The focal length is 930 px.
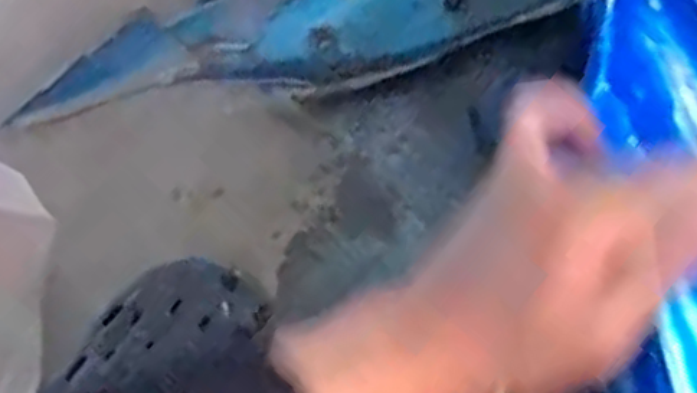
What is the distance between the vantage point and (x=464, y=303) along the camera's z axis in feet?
1.23

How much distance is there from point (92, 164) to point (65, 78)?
7.2cm

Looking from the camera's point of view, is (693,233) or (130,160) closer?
(693,233)

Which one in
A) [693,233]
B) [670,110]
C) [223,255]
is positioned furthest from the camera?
[223,255]

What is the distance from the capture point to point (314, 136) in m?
0.75

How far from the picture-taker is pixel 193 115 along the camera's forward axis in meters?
0.75

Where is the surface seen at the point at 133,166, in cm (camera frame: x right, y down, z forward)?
(-16.6, -2.3, 72.5)

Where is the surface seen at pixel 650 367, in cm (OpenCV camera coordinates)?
(12.1, 6.9, 37.2)

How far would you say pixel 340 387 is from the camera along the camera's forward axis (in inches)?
14.09

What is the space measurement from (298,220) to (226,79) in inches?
5.34

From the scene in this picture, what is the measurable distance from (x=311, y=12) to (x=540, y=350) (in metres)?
0.48

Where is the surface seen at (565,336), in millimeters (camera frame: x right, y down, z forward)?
(82, 53, 352)

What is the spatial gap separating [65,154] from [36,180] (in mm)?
31

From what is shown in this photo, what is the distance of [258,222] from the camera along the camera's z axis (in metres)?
0.72

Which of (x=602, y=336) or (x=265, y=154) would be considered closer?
(x=602, y=336)

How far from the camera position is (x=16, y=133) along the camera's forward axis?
0.72 metres

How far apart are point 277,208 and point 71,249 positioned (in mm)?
155

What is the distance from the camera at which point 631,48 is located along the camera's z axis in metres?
0.43

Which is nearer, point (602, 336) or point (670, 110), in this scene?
point (602, 336)

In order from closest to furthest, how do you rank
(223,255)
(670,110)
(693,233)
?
(693,233)
(670,110)
(223,255)

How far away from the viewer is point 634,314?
13.76 inches

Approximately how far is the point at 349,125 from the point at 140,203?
0.576 ft

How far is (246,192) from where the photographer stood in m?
0.73
